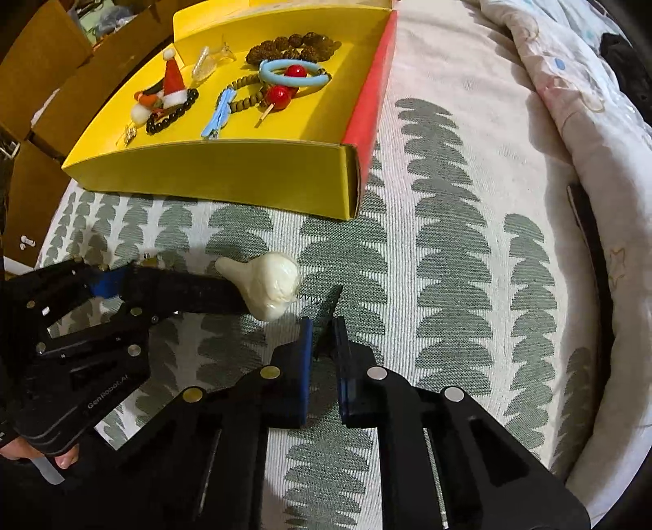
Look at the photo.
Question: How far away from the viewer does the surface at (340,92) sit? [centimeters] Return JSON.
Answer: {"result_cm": 17.1}

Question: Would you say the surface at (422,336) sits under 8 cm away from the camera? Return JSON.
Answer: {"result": false}

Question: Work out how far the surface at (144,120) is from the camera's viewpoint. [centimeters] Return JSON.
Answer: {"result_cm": 20.5}

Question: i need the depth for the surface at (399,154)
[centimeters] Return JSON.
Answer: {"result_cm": 14.9}

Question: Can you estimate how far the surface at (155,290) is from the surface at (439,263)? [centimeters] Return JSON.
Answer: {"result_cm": 15.0}

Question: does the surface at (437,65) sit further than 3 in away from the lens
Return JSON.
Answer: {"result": true}

